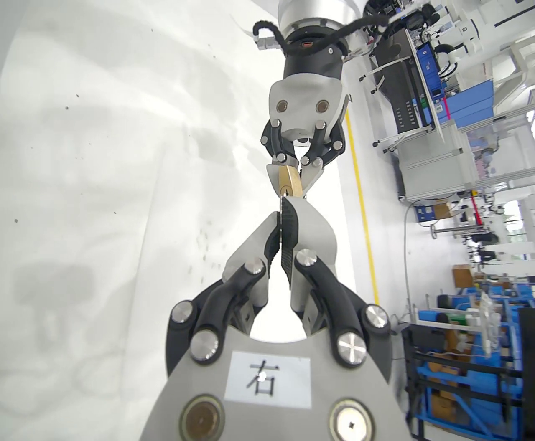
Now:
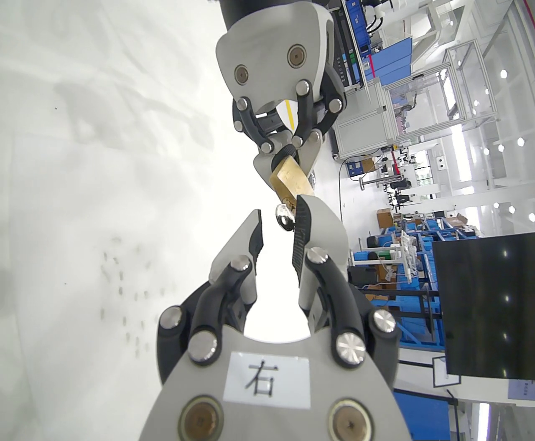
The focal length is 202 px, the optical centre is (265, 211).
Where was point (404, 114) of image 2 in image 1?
[487, 158]
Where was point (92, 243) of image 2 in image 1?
[194, 221]
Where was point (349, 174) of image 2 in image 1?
[418, 219]
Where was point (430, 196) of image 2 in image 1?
[524, 256]
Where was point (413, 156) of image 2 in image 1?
[500, 206]
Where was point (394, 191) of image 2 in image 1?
[477, 245]
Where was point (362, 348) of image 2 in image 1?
on the gripper
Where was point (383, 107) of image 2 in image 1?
[460, 150]
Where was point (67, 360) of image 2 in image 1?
[162, 295]
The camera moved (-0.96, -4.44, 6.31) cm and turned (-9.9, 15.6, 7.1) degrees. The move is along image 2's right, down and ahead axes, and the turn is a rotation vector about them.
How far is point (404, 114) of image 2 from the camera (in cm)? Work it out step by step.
Match in image 1: (487, 158)
Lens distortion: too large to triangulate
Depth ~ 288.4 cm
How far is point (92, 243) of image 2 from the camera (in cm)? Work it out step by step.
Match in image 1: (194, 221)
Lens distortion: too large to triangulate
Depth ~ 17.8 cm
